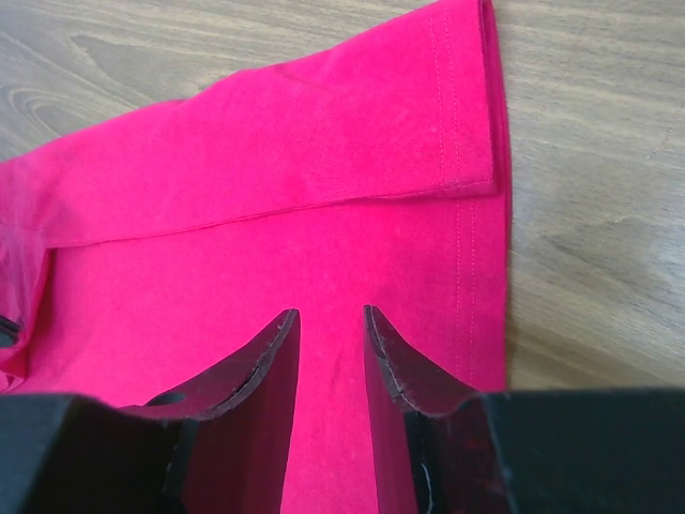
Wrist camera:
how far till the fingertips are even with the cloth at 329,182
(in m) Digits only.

0.094

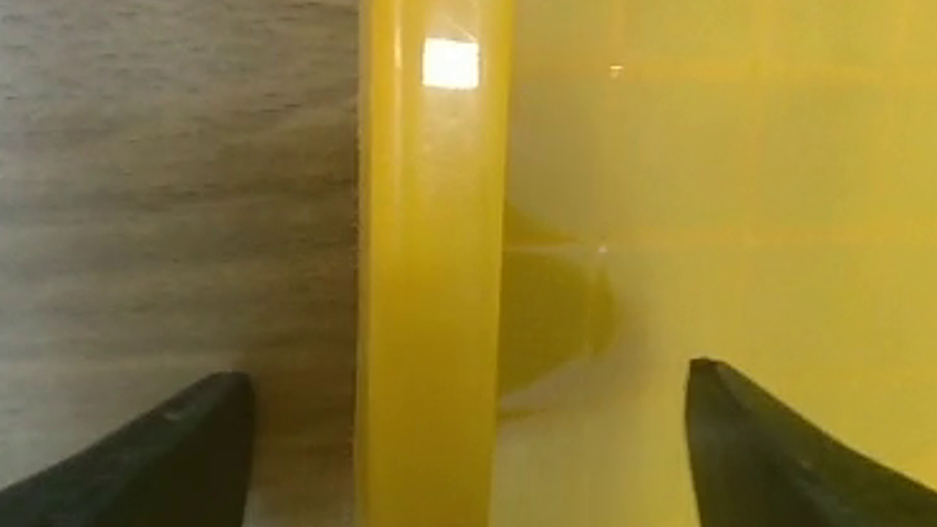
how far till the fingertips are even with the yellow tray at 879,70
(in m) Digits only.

0.057

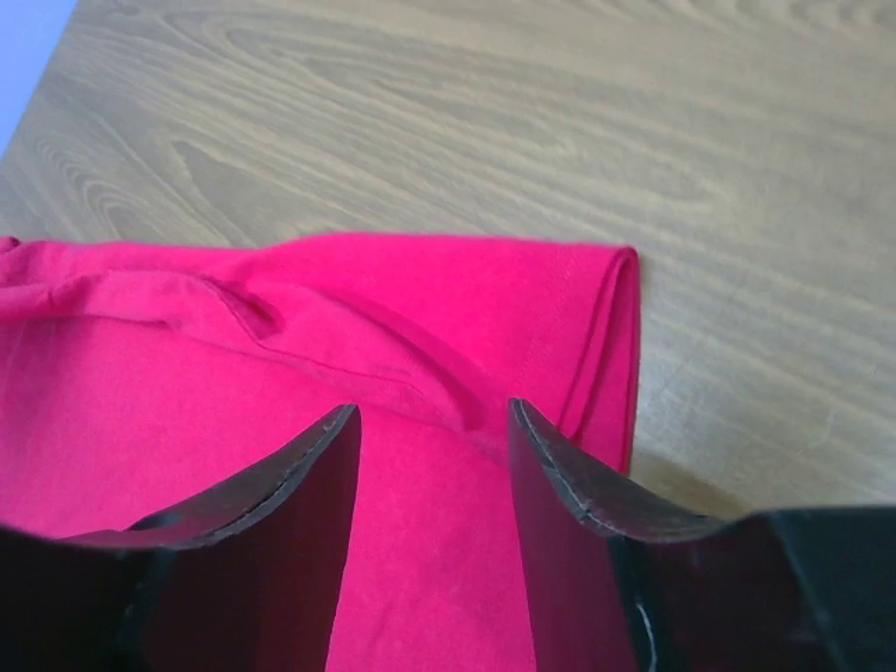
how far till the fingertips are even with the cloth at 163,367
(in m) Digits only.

0.134

